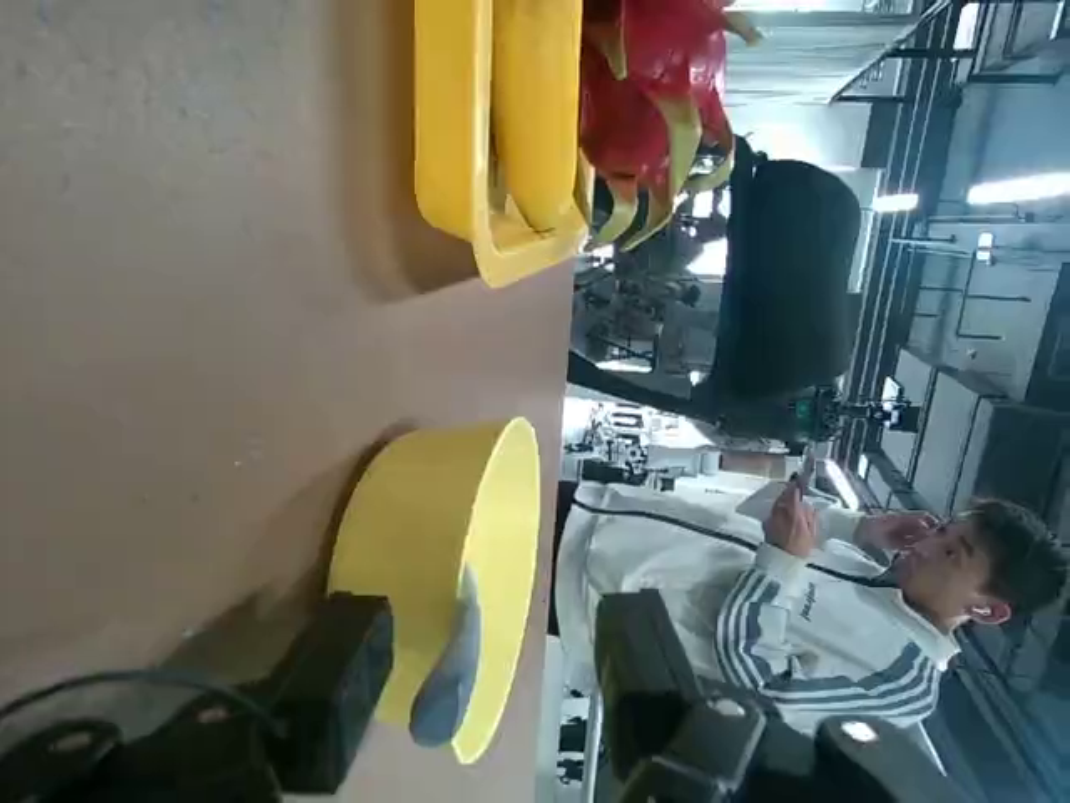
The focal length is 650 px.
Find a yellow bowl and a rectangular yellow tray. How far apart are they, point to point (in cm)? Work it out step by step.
Yellow bowl: at (447, 501), depth: about 18.9 cm
Rectangular yellow tray: at (455, 29), depth: about 20.0 cm
Difference in the image plane: about 14.5 cm
Depth difference = 20.0 - 18.9 = 1.1 cm
Distance = sqrt(difference in the image plane^2 + depth difference^2) = sqrt(14.5^2 + 1.1^2) = 14.5 cm
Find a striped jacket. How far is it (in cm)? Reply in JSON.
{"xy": [815, 634], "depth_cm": 113.4}
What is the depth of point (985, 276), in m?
5.36
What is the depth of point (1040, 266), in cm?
483.8
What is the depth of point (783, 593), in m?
1.15
